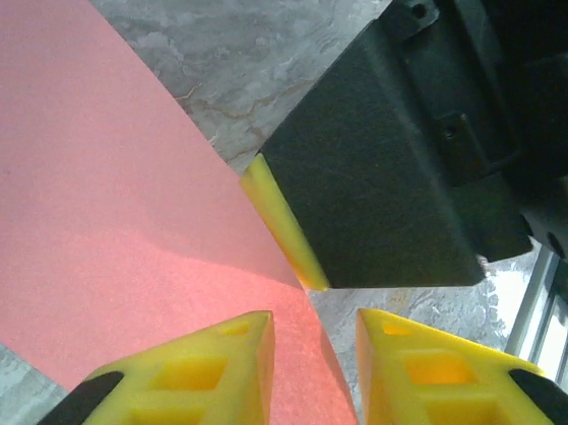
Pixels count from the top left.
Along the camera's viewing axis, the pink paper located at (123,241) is 0.15 m out.
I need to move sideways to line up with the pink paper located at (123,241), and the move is 0.07 m left.
